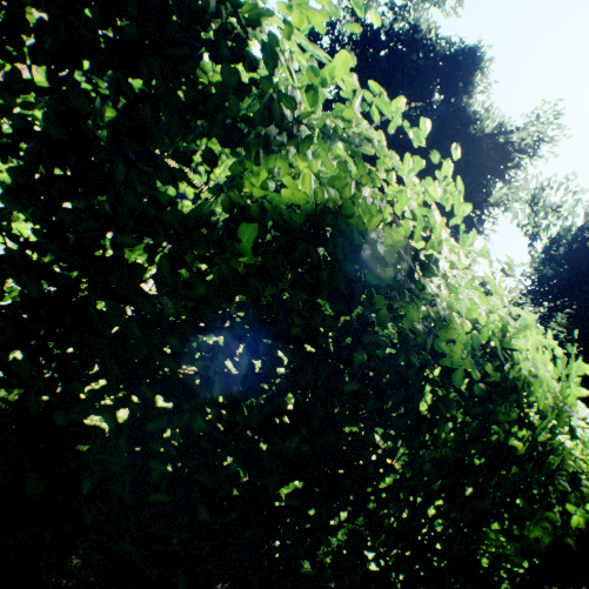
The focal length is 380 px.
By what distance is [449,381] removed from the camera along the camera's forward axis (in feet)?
5.16

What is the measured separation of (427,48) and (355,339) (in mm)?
37177

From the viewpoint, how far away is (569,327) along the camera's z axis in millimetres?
28890

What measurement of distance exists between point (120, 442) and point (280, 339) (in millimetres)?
573

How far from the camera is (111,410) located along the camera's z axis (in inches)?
42.9

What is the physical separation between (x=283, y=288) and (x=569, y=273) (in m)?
26.5

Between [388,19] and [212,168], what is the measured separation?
139ft

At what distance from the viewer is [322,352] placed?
4.43 feet

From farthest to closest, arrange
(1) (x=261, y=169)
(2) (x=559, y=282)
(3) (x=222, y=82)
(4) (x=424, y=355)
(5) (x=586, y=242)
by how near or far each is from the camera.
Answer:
(2) (x=559, y=282) > (5) (x=586, y=242) > (4) (x=424, y=355) > (1) (x=261, y=169) > (3) (x=222, y=82)

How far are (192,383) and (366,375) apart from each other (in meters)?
0.65

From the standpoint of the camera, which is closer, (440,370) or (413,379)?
(413,379)

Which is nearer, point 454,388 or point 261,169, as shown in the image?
point 261,169

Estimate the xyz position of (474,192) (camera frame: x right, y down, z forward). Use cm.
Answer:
(1397, -792, 2859)

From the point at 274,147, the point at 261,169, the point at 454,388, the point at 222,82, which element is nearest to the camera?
the point at 222,82

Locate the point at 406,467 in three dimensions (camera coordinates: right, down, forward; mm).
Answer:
(458, 707, 1506)

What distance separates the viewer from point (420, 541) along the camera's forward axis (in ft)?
7.77

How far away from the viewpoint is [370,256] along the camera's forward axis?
1324mm

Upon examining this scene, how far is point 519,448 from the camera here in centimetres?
235

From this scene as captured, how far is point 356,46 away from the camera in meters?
35.3

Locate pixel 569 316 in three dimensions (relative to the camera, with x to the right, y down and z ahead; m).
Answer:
(17.47, 1.43, 22.97)

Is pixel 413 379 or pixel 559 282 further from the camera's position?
pixel 559 282

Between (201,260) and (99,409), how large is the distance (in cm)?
56

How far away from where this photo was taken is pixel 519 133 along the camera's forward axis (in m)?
30.7
